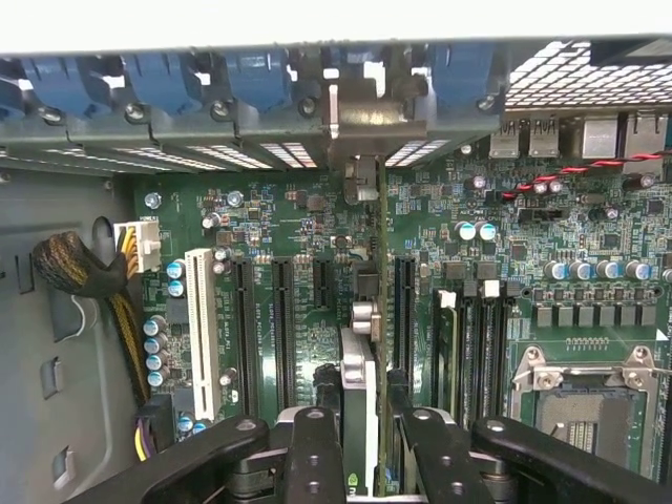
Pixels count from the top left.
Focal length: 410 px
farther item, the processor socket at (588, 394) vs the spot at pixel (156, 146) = processor socket at (588, 394)
